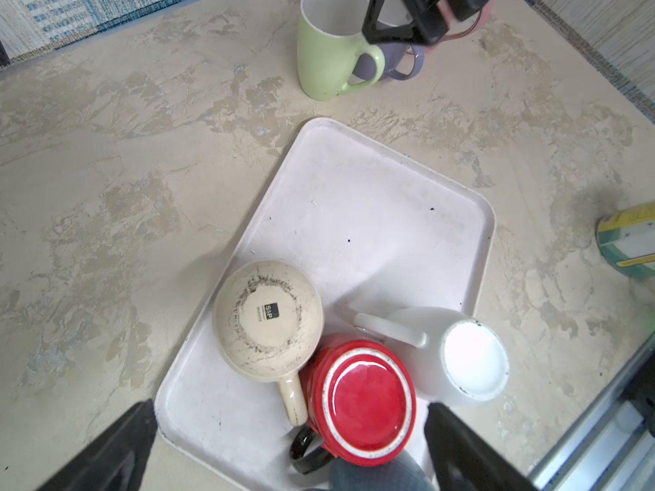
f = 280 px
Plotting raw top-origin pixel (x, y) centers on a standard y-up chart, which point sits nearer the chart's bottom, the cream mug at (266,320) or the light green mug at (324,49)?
the light green mug

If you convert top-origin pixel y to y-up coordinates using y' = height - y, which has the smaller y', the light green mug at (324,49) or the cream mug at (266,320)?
the cream mug

